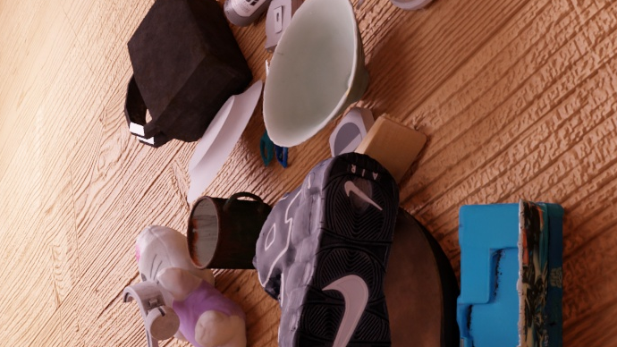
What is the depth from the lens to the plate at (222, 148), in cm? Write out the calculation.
Edges: (262, 81), (186, 199)
Real size across the view ≈ 17.1 cm
Size in pixels = √((262 - 186)² + (199 - 81)²) = 140 px
Focal length ≈ 820 px
Depth = focal length × real size / size in pixels = 820 × 17.1 / 140 = 100.2 cm
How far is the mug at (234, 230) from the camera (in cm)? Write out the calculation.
Edges: (188, 219), (266, 219)
Real size across the view ≈ 9.1 cm
Size in pixels = 266 - 188 = 78 px
Depth = focal length × real size / size in pixels = 820 × 9.1 / 78 = 95.7 cm
